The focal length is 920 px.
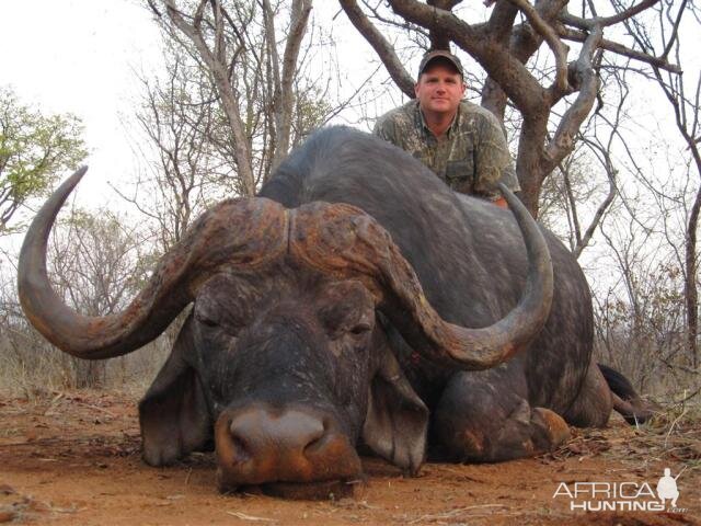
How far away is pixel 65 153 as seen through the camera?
18.7m

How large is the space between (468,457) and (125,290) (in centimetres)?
735

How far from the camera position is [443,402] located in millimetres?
3979

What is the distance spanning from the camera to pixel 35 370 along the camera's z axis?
8664mm

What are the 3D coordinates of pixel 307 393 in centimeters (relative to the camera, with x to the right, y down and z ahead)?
(-14, 41, 290)

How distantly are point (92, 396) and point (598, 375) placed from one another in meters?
4.17

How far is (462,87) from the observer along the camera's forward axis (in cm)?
686

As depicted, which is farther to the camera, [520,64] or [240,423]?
[520,64]

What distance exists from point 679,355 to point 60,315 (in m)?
6.01

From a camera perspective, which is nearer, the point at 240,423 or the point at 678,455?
the point at 240,423

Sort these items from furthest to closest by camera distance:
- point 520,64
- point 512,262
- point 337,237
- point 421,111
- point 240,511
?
point 520,64 > point 421,111 > point 512,262 > point 337,237 > point 240,511

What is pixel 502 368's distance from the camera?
13.8 ft

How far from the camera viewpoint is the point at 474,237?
16.3ft

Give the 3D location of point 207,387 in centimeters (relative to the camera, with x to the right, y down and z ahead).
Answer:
(-53, 46, 345)

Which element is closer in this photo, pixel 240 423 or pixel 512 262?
pixel 240 423

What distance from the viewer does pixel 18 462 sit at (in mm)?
3793

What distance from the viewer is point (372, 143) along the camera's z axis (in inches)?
186

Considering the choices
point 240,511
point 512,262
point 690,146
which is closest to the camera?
point 240,511

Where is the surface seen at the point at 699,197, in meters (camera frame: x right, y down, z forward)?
(3.55, -0.66, 9.41)

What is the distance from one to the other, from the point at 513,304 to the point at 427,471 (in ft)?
4.48

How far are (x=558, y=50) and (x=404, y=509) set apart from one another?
6.10 metres

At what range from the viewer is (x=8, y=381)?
767 cm

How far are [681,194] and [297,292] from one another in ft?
29.1
